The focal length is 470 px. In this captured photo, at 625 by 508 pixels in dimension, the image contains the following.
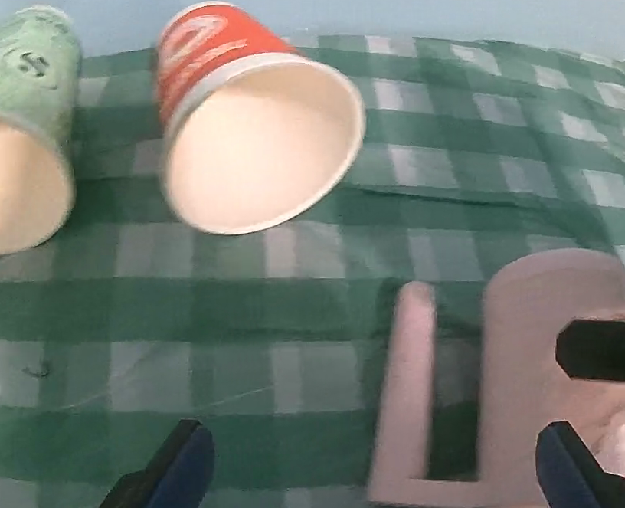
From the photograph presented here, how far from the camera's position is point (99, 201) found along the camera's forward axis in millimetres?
224

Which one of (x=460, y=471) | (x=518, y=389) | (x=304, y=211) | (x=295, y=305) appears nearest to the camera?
(x=518, y=389)

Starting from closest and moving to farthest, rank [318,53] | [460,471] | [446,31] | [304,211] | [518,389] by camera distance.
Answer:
[518,389] < [460,471] < [304,211] < [318,53] < [446,31]

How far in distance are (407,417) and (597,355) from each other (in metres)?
0.086

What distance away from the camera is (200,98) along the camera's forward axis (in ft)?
0.520

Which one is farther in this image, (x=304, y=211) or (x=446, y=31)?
(x=446, y=31)

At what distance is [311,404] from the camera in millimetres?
186

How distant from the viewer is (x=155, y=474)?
8.8 centimetres

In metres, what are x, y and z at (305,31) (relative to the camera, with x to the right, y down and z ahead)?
(-0.009, -0.158, 0.309)

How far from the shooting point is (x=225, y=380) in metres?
0.187

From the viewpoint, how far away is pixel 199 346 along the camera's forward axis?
7.61 inches

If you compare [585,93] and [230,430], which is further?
[585,93]

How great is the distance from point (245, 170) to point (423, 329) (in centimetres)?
11.2

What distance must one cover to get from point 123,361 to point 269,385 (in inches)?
2.52

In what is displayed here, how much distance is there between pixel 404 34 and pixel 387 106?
92 millimetres

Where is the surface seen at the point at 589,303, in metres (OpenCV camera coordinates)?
(0.097, 0.016, 0.144)

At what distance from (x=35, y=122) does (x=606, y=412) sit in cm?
23.4

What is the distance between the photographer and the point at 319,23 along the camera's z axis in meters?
0.306

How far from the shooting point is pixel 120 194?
0.227m

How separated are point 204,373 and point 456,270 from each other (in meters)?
0.129

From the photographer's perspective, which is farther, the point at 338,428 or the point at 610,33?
the point at 610,33

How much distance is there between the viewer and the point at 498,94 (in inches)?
11.83

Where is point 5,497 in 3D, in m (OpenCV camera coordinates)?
(-0.135, 0.097, 0.149)
